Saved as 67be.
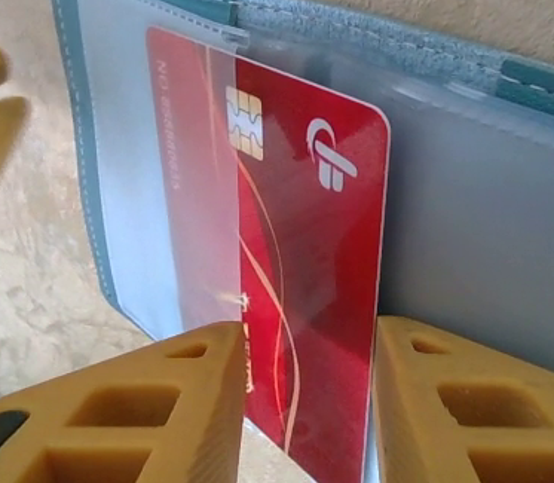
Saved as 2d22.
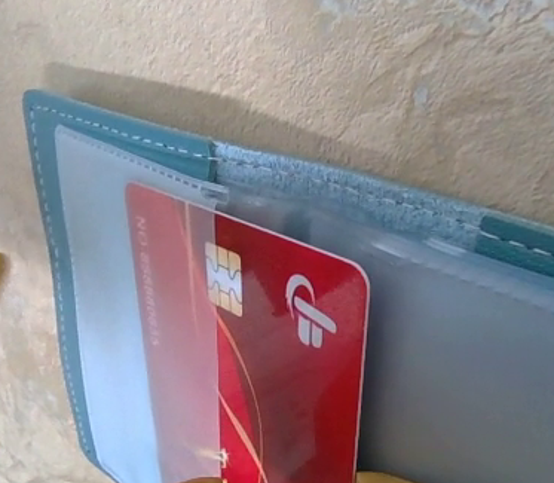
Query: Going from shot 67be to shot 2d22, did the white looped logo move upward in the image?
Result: no
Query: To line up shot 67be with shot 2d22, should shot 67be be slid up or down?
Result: down
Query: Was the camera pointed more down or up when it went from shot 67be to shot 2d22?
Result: up
